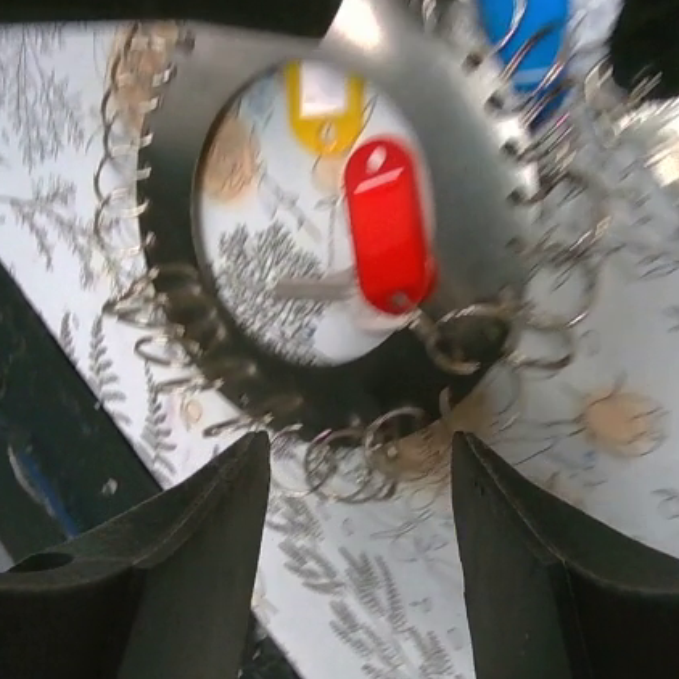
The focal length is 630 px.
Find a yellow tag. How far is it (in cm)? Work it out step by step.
Location: (325, 98)
Edges: (325, 66), (325, 155)
Span in pixels = 155 − 66 = 89 px
Physical span ≈ 2.4 cm
Distance = focal length × physical span ÷ span in pixels = 630 × 2.4 ÷ 89 = 17.0 cm
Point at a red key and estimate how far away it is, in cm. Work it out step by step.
Location: (383, 198)
Edges: (369, 140), (405, 311)
Span in pixels = √((405 − 369)² + (311 − 140)²) = 175 px
Physical span ≈ 4.9 cm
Distance = focal length × physical span ÷ span in pixels = 630 × 4.9 ÷ 175 = 17.6 cm
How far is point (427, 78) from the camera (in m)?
0.163
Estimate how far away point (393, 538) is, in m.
0.199
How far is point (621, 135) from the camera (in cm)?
14.2
